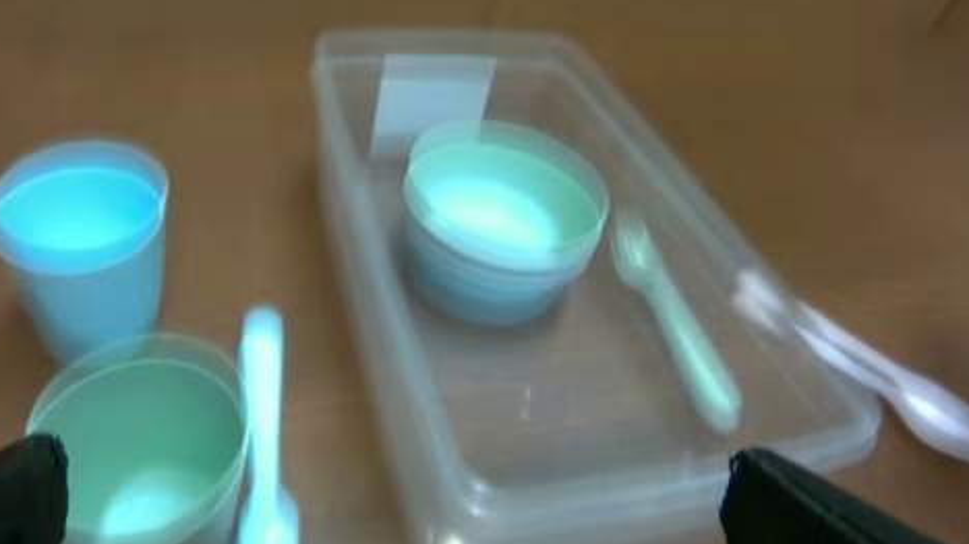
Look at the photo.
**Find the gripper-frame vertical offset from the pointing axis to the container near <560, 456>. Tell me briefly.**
Go 7.1 inches down.

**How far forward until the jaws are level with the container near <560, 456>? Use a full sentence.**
The gripper's remaining advance to be level with the container near <560, 456> is 7.3 inches.

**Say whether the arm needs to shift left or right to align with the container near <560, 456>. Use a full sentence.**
Aligning the TCP with the container near <560, 456> requires a shift to the right.

